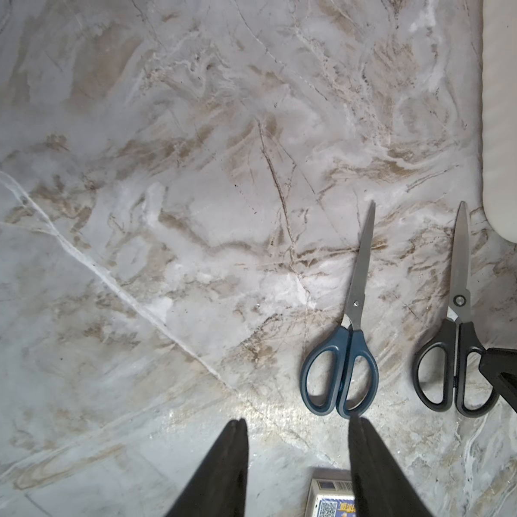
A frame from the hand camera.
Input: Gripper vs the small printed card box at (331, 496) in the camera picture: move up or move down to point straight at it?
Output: down
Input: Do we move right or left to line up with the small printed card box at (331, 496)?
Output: right
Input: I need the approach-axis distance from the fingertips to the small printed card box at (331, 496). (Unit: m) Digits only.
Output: 0.07
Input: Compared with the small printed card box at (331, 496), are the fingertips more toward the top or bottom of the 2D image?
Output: top
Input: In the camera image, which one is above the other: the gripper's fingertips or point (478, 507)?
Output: the gripper's fingertips
